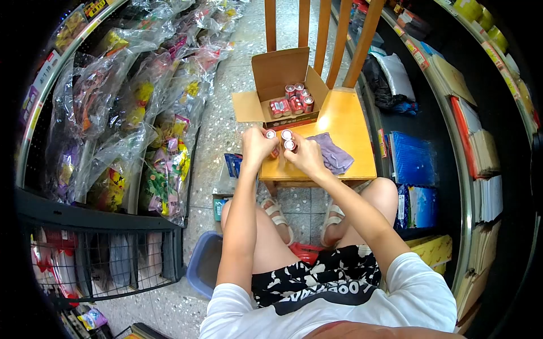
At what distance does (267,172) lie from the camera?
51.7cm

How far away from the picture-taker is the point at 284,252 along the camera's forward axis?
47.3 cm

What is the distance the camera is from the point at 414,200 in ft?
2.068

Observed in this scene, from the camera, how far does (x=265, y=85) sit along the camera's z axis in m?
0.498

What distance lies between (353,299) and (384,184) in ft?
1.148

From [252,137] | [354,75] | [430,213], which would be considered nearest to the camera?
[252,137]

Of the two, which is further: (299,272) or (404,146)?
(404,146)

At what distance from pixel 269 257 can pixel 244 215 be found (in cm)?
15.6

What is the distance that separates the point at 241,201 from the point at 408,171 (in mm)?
768

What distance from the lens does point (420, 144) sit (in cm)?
71.4

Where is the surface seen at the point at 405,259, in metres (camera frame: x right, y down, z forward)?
(0.219, 0.151, 0.213)

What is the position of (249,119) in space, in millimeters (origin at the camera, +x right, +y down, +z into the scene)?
(-86, -150, 471)

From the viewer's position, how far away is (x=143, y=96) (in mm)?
525

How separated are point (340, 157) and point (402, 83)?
2.263ft

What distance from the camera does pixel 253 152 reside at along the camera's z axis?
37.7 cm

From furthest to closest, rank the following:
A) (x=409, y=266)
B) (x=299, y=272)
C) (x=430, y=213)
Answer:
(x=430, y=213), (x=299, y=272), (x=409, y=266)

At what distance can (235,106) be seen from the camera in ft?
1.561

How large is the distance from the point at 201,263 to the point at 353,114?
3.255 feet

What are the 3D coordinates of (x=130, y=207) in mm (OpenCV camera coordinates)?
(-549, 129, 451)

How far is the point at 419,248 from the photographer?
0.498 m

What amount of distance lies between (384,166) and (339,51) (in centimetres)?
61.7

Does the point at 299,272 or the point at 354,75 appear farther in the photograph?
the point at 354,75

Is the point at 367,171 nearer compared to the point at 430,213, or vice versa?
the point at 367,171
